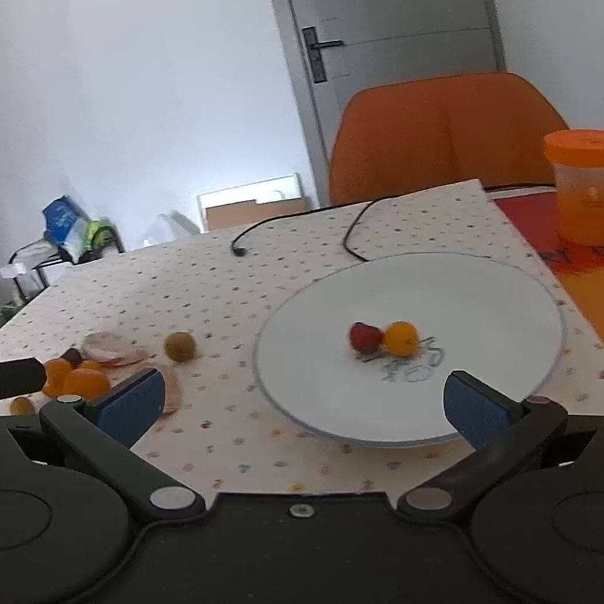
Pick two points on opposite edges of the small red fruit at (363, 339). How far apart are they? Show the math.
Real size ≈ 2.5 cm
Edge pixels: (348, 334), (382, 345)
Size in pixels = √((382 - 348)² + (345 - 334)²) = 36 px
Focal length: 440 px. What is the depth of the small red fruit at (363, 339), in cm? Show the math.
Distance = focal length · real size / size in pixels = 440 · 2.5 / 36 = 30.6 cm
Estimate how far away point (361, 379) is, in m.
0.289
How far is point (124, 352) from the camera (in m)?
0.377
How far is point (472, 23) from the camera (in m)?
1.466
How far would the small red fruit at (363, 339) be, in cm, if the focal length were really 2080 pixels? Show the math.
Distance = focal length · real size / size in pixels = 2080 · 2.5 / 36 = 144.4 cm
